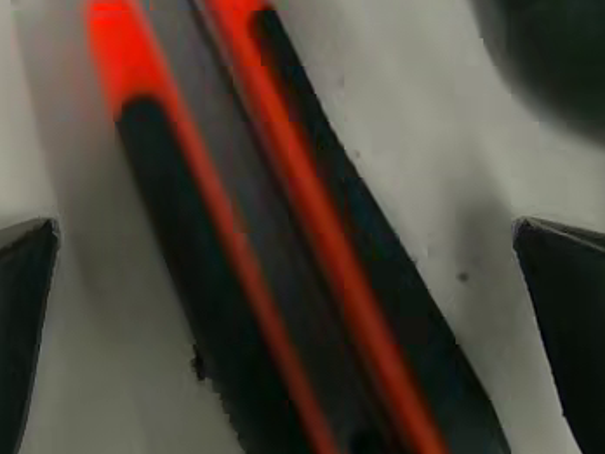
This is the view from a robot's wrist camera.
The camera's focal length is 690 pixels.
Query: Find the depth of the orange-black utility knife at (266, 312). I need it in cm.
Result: 8.9 centimeters
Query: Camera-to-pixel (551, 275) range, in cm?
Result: 9.9 centimeters
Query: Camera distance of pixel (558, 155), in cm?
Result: 12.1 centimeters
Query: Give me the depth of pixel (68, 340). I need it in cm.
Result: 9.5 centimeters
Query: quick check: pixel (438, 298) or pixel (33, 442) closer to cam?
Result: pixel (33, 442)
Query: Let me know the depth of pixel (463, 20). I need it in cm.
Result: 12.2 centimeters
